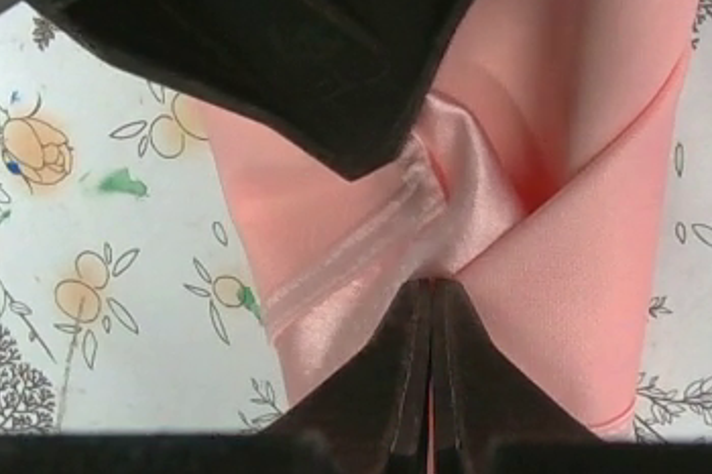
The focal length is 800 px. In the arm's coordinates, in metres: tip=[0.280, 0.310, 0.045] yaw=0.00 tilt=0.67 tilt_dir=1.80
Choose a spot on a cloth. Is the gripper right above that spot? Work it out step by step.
Cloth: at (523, 190)
Going straight down, the gripper lands at: (459, 254)
Offset right in the image ≈ 0.015 m
Offset up in the image ≈ 0.018 m
Image right, in the arm's axes = (cos(yaw), sin(yaw)) = (cos(0.00), sin(0.00)) = (1.000, 0.000)
Image up, in the arm's axes = (-sin(yaw), cos(yaw)) = (0.000, 1.000)
Move = offset right · image right + offset up · image up = 0.015 · (1.000, 0.000) + 0.018 · (0.000, 1.000) = (0.015, 0.018) m
Target = tip + move = (0.280, 0.310) + (0.015, 0.018) = (0.295, 0.328) m
Length of the move = √(0.015² + 0.018²) = 0.023 m
Lined up (within 0.02 m)? 0.023 ≥ 0.02, so no
